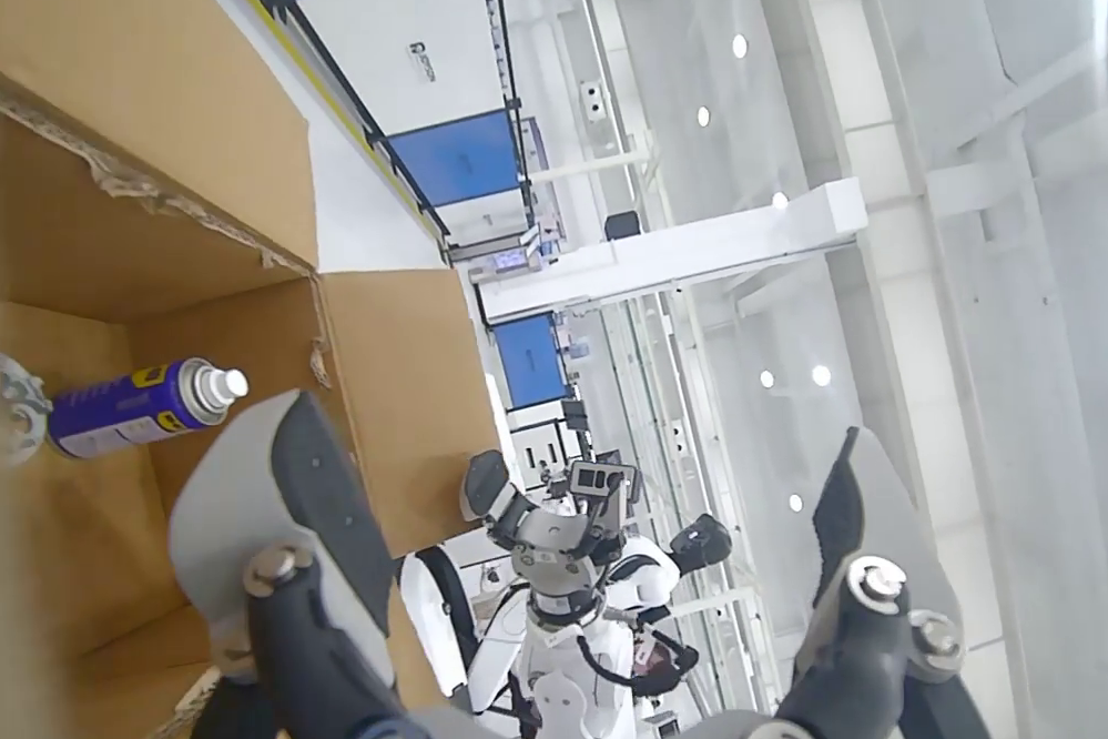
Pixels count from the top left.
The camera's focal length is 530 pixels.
- What's the spray can's width, in inches? Answer in JSON.
- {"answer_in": 1.7}
- Along whichever side is longest, how long is the spray can, in inches? Answer in JSON.
- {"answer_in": 4.8}
